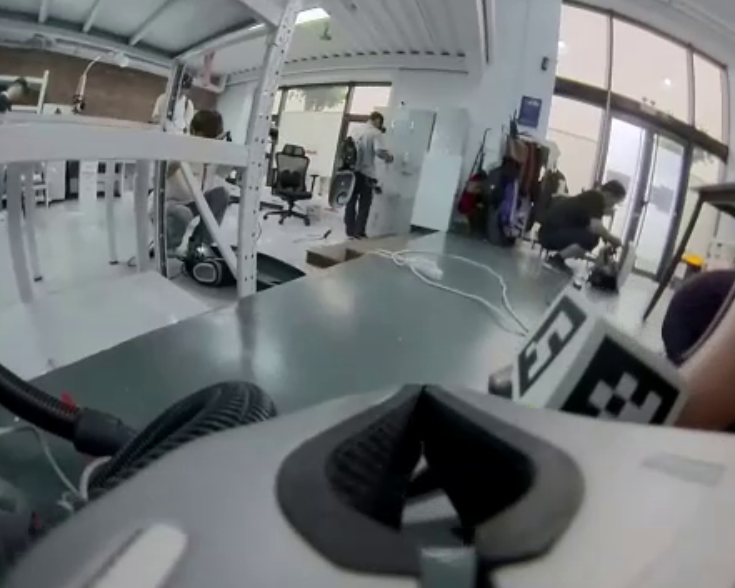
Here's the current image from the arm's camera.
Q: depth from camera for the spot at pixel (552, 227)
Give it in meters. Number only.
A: 1.614
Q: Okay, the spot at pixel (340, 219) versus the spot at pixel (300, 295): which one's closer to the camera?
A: spot at pixel (300, 295)
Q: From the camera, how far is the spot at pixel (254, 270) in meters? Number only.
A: 0.690
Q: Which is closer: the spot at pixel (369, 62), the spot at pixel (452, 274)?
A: spot at pixel (452, 274)
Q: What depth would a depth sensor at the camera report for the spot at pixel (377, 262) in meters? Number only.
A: 1.111
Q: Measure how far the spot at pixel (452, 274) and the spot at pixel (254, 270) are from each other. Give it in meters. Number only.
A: 0.850
